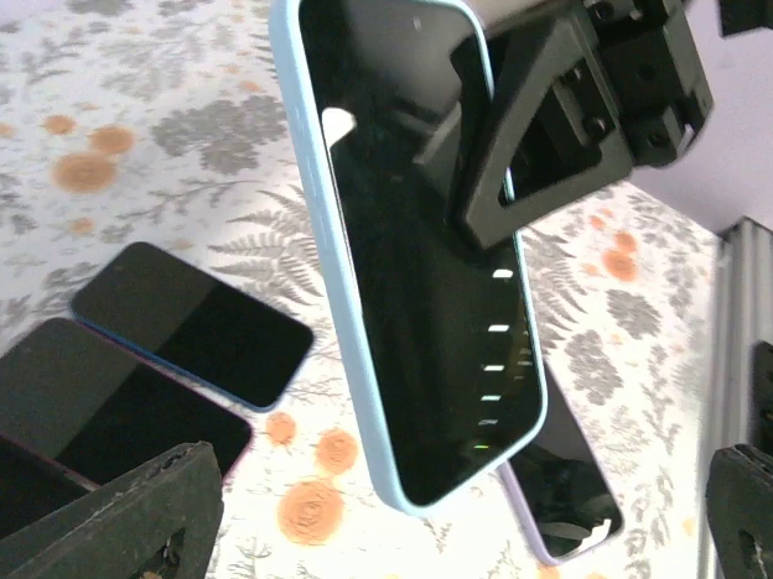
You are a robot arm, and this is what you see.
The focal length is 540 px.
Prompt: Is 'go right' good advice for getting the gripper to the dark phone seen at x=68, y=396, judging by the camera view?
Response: no

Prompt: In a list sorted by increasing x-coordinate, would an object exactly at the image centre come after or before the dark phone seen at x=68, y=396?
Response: after

